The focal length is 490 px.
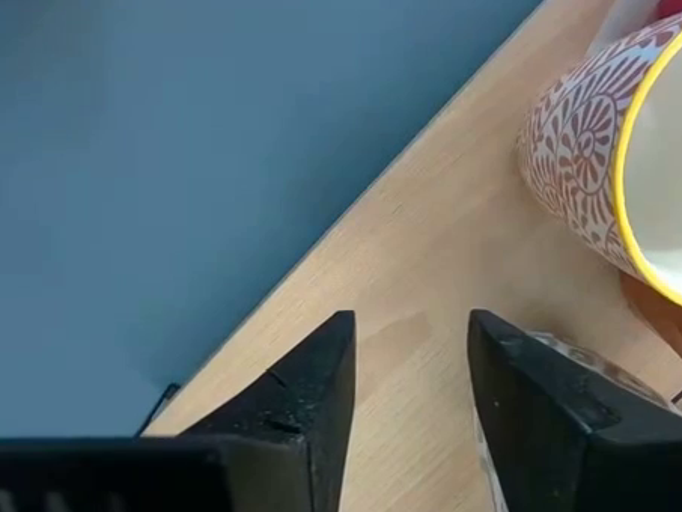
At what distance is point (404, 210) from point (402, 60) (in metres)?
0.083

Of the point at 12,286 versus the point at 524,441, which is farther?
the point at 12,286

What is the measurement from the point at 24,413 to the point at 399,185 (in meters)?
0.263

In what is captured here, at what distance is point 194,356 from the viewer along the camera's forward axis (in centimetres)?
29.7

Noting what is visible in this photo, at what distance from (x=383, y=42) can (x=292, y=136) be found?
0.221 ft

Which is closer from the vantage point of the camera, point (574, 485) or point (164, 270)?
point (574, 485)

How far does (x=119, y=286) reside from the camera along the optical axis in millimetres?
287

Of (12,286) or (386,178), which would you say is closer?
(386,178)

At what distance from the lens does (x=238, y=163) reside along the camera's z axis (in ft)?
0.879

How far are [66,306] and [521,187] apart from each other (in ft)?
0.844

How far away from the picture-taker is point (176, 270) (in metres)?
0.284

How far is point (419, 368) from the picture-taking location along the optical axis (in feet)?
0.825

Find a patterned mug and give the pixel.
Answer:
(681,166)

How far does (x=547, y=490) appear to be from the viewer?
6.6cm

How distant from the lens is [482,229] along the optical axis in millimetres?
233

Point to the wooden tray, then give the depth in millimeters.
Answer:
(395,301), 243 millimeters

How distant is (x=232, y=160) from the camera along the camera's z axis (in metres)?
0.268

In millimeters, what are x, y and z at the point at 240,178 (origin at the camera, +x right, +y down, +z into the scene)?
(-54, -42, 270)

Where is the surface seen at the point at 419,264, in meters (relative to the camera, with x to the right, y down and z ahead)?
(0.039, 0.004, 0.238)
